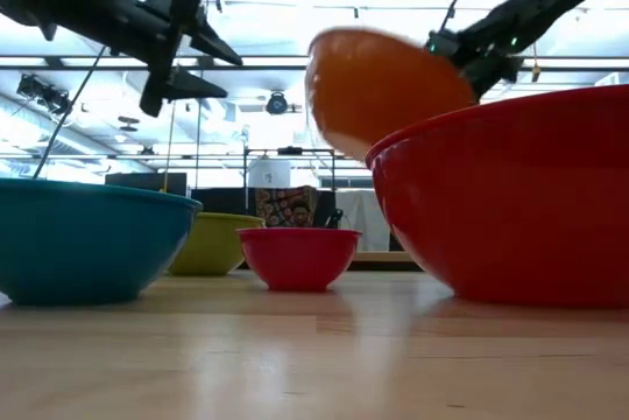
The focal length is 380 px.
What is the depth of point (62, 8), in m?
0.405
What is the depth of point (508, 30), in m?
0.533
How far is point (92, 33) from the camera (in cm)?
42.7
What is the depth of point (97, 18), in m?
0.417
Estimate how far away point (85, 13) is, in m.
0.412
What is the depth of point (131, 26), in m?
0.430
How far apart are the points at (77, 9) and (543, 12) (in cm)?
57.7
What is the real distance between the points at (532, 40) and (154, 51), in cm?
52.7
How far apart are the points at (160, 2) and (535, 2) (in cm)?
49.6
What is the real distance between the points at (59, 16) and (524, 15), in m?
0.577
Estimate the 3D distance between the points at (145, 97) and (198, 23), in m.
0.131
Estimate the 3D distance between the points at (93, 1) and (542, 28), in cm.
58.1
